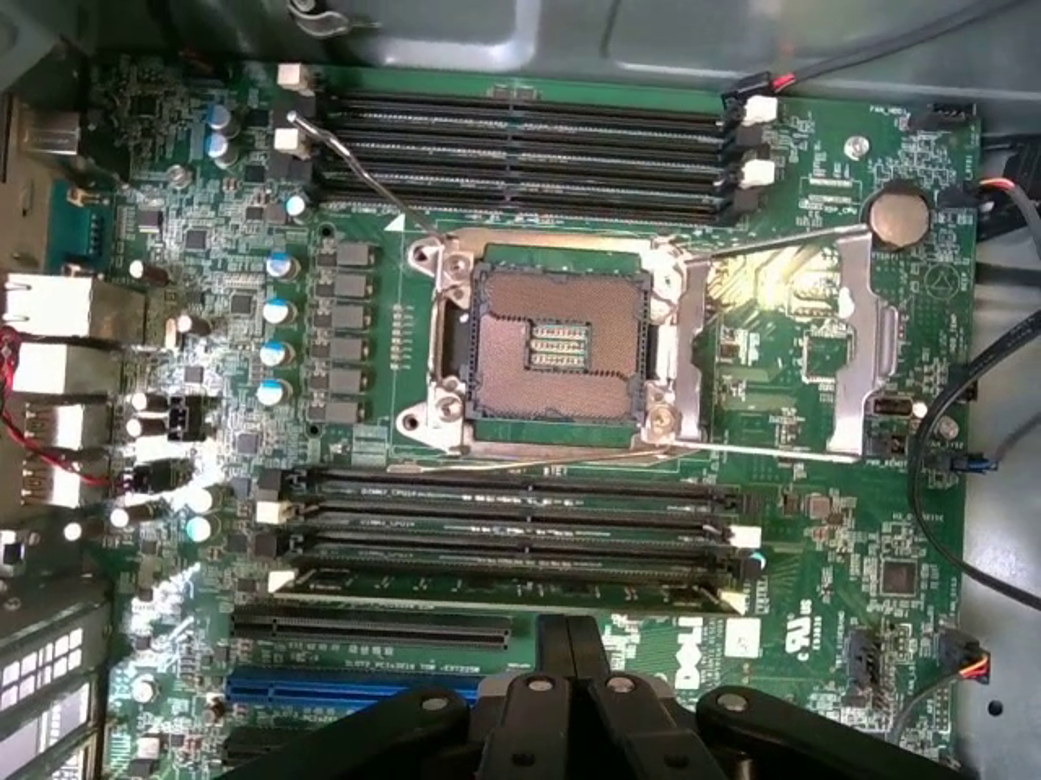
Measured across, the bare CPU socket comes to 56 millimeters.
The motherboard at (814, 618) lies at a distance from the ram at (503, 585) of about 107 millimeters.
